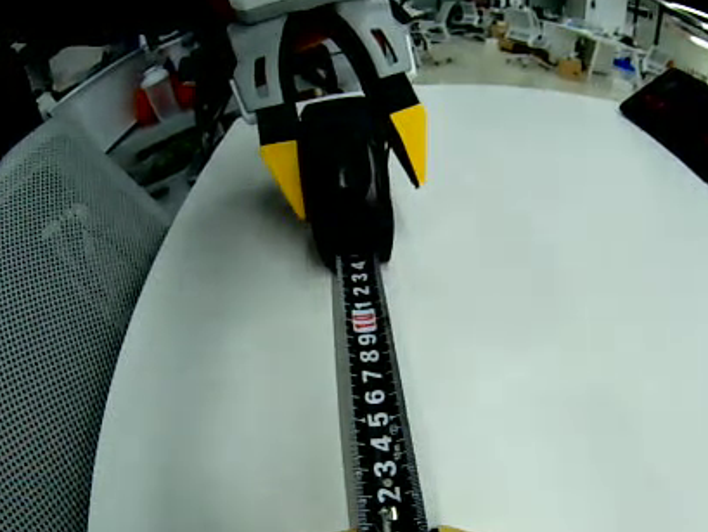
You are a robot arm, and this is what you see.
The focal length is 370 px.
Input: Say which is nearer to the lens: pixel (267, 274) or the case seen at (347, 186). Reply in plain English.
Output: The case seen at (347, 186) is the nearer one.
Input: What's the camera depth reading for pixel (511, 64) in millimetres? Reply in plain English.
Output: Roughly 3170 mm from the viewpoint.
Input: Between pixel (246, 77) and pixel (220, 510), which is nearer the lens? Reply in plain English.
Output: Pixel (220, 510) sits closer.
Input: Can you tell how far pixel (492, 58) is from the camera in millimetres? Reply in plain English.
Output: Maybe 3391 mm.
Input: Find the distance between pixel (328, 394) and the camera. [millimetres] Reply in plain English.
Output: 157 mm.
